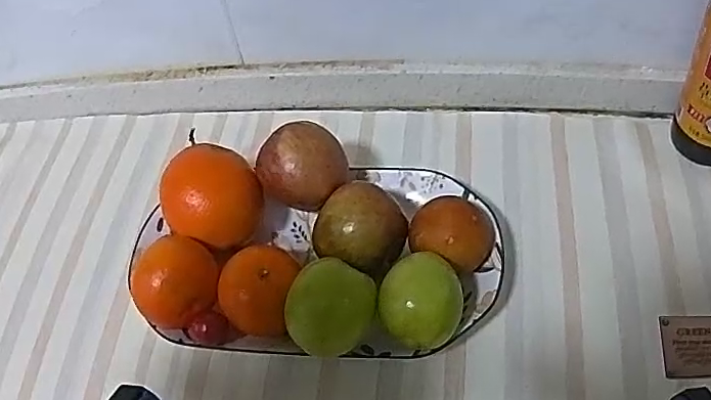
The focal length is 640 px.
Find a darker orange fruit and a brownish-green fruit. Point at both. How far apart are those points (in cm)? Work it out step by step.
Darker orange fruit: at (253, 289), depth ≈ 41.3 cm
Brownish-green fruit: at (361, 228), depth ≈ 42.6 cm
Gap in the image plane ≈ 8.2 cm
Depth gap = 42.6 - 41.3 = 1.3 cm
Distance = sqrt(gap in the image plane^2 + depth gap^2) = sqrt(8.2^2 + 1.3^2) = 8.3 cm
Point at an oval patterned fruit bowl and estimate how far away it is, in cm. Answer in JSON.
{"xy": [287, 228], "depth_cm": 50.2}
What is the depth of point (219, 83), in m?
0.570
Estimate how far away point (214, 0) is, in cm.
50.7
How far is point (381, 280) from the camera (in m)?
0.449
